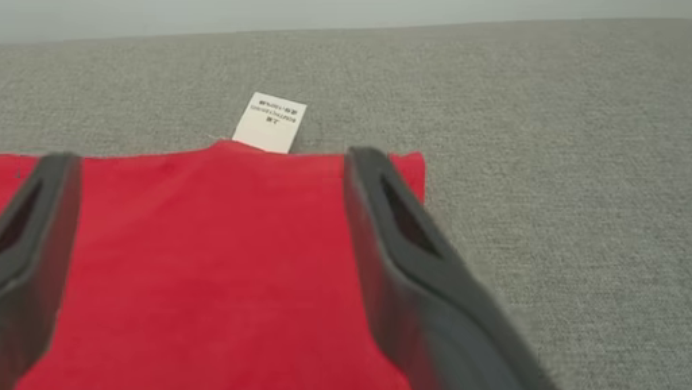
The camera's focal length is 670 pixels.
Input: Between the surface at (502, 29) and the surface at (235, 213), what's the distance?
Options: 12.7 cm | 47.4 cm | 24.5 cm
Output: 24.5 cm
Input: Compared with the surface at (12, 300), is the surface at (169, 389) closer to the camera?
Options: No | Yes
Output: No
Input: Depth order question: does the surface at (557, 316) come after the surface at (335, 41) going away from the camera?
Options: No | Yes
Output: No
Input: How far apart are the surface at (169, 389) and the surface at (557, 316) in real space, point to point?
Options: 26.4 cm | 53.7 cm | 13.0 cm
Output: 13.0 cm
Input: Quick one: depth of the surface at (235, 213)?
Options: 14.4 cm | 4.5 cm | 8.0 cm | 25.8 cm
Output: 25.8 cm
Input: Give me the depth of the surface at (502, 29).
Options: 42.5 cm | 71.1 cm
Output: 42.5 cm
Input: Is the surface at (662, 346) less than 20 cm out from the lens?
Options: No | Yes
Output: No
